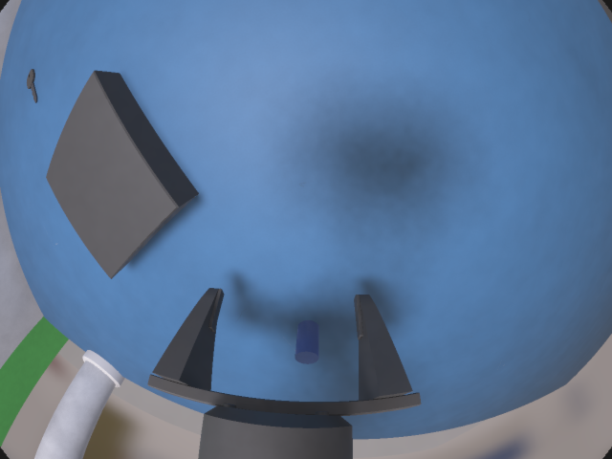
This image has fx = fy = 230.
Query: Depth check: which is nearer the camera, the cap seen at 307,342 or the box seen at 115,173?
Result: The box
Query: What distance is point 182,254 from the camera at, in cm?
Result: 14.0cm
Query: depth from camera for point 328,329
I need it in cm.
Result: 16.2cm
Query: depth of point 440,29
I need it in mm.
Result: 76mm
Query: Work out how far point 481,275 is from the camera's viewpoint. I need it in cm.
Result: 13.8cm
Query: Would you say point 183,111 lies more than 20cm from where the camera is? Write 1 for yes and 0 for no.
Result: 0
